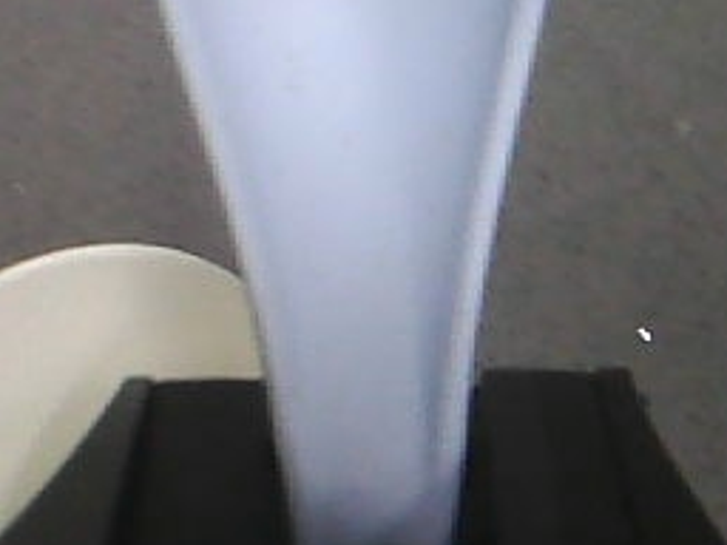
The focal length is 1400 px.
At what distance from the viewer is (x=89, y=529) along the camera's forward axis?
0.090 meters

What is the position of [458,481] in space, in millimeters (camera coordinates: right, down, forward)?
(7, 15, 103)

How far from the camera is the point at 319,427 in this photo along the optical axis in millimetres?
101

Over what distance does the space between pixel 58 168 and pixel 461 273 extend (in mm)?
422

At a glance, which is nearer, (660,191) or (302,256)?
(302,256)

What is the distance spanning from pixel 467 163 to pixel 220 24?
0.075 feet

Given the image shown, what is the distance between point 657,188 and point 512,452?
0.391 m

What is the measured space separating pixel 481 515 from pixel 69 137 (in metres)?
0.447

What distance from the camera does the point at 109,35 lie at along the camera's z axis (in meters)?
0.563

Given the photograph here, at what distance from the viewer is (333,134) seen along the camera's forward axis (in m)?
0.116

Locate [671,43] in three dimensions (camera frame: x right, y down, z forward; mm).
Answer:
(118, -87, 528)

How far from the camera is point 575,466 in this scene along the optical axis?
0.099 meters

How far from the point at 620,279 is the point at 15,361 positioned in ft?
0.698

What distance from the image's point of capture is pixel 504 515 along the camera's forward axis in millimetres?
94

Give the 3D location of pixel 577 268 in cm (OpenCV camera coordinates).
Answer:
(7.0, -0.1, 45.9)

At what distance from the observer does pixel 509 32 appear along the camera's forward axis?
109 millimetres

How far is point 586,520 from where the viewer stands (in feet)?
0.306

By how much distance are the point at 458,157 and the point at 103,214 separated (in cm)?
39.3

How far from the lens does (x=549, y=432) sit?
0.103 metres

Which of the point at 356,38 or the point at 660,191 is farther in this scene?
the point at 660,191
